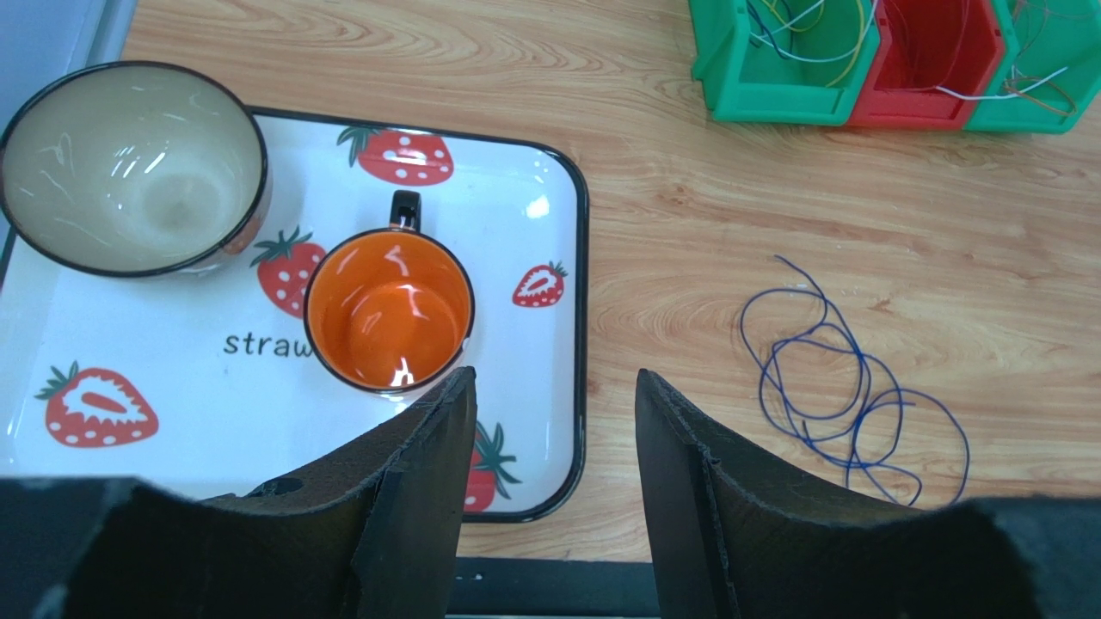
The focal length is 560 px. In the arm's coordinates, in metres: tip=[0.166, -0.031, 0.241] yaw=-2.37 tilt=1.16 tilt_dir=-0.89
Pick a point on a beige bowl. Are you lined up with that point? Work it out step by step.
Beige bowl: pixel (135, 187)
Going straight down, the gripper lands at: (489, 435)
Offset right in the image ≈ -0.227 m
Offset up in the image ≈ 0.143 m
Image right, in the arm's axes = (cos(yaw), sin(yaw)) = (cos(-2.37), sin(-2.37)) = (-0.717, -0.697)
Image up, in the arm's axes = (-sin(yaw), cos(yaw)) = (0.697, -0.717)
Move = offset right · image right + offset up · image up = -0.227 · (-0.717, -0.697) + 0.143 · (0.697, -0.717) = (0.262, 0.056) m
Target = tip + move = (0.166, -0.031) + (0.262, 0.056) = (0.428, 0.025) m
Distance to move = √(0.262² + 0.056²) = 0.268 m
Lined up (within 0.02 m)? 0.268 ≥ 0.02, so no
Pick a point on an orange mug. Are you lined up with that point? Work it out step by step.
Orange mug: pixel (388, 312)
Going straight down, the gripper lands at: (489, 435)
Offset right in the image ≈ -0.071 m
Offset up in the image ≈ 0.078 m
Image right, in the arm's axes = (cos(yaw), sin(yaw)) = (cos(-2.37), sin(-2.37)) = (-0.717, -0.697)
Image up, in the arm's axes = (-sin(yaw), cos(yaw)) = (0.697, -0.717)
Move = offset right · image right + offset up · image up = -0.071 · (-0.717, -0.697) + 0.078 · (0.697, -0.717) = (0.105, -0.006) m
Target = tip + move = (0.166, -0.031) + (0.105, -0.006) = (0.271, -0.037) m
Distance to move = √(0.105² + (-0.006)²) = 0.105 m
Lined up (within 0.02 m)? 0.105 ≥ 0.02, so no
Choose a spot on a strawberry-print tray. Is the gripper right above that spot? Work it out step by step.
Strawberry-print tray: pixel (169, 388)
Going straight down, the gripper lands at: (489, 435)
Offset right in the image ≈ -0.198 m
Offset up in the image ≈ 0.023 m
Image right, in the arm's axes = (cos(yaw), sin(yaw)) = (cos(-2.37), sin(-2.37)) = (-0.717, -0.697)
Image up, in the arm's axes = (-sin(yaw), cos(yaw)) = (0.697, -0.717)
Move = offset right · image right + offset up · image up = -0.198 · (-0.717, -0.697) + 0.023 · (0.697, -0.717) = (0.158, 0.122) m
Target = tip + move = (0.166, -0.031) + (0.158, 0.122) = (0.324, 0.091) m
Distance to move = √(0.158² + 0.122²) = 0.200 m
Lined up (within 0.02 m)? 0.200 ≥ 0.02, so no
